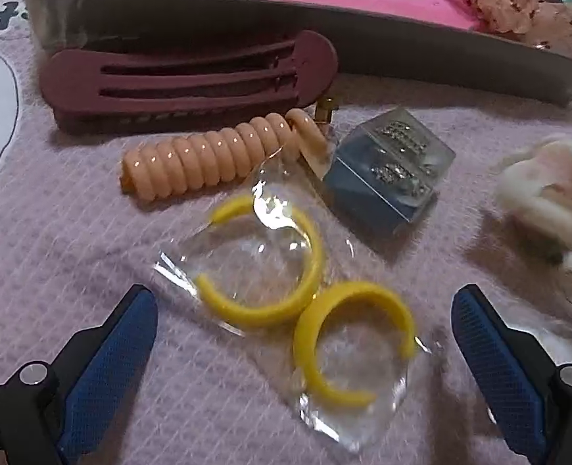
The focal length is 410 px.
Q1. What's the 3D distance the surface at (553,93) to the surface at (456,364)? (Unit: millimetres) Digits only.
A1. 174

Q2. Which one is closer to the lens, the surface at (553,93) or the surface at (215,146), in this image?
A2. surface at (215,146)

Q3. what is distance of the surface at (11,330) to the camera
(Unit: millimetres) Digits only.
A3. 96

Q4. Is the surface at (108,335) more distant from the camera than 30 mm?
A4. yes

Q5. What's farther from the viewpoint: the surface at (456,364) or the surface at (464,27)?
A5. surface at (464,27)

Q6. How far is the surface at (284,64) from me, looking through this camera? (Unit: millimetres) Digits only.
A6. 134

